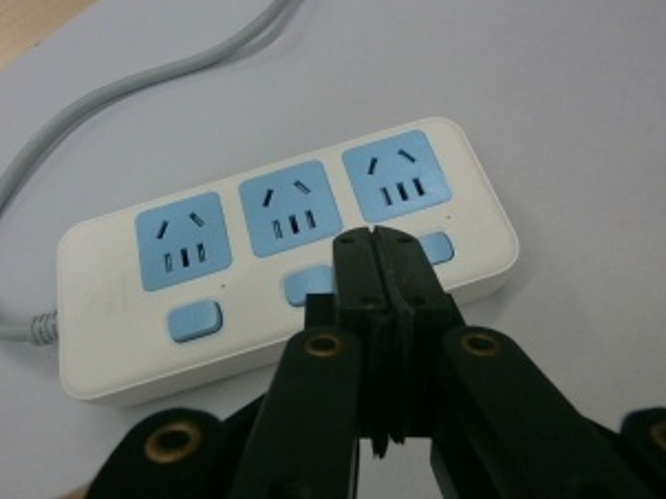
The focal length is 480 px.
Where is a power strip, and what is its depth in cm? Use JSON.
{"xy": [190, 272], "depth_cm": 17.4}
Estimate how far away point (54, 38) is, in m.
0.281
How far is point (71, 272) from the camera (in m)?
0.180
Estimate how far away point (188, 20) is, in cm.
27.7
